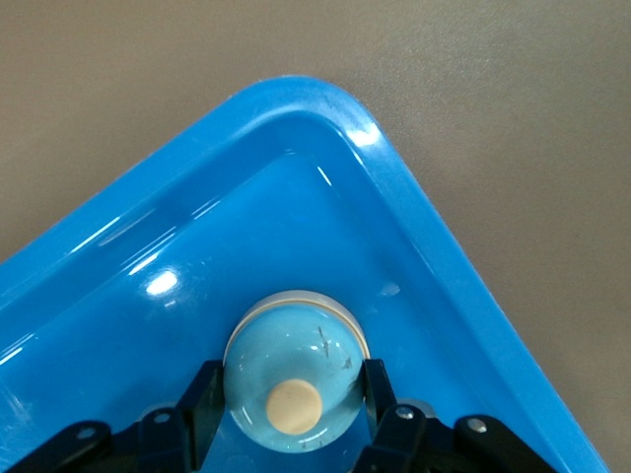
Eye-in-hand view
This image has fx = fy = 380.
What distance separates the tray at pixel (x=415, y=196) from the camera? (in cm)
Close to 14.0 cm.
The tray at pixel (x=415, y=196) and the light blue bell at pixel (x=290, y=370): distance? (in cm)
Somewhere around 7.7 cm.
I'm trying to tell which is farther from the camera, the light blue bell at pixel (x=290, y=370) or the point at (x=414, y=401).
The point at (x=414, y=401).
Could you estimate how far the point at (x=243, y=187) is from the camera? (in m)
I'd estimate 0.169 m.
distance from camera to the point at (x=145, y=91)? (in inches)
6.6 in.
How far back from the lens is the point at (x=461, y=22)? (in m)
Looks like 0.166 m.
